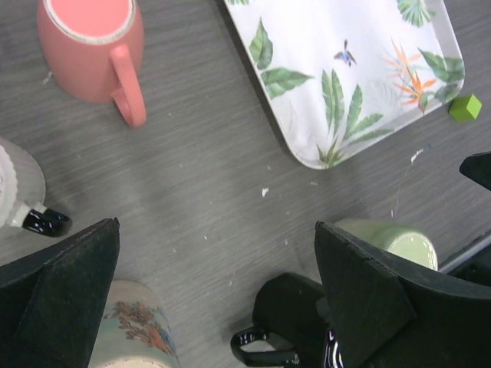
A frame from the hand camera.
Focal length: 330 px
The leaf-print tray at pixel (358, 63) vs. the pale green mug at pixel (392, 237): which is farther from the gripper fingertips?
the leaf-print tray

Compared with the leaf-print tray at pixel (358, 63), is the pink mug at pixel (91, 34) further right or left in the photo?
left

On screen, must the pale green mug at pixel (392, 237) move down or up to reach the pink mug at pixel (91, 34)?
up

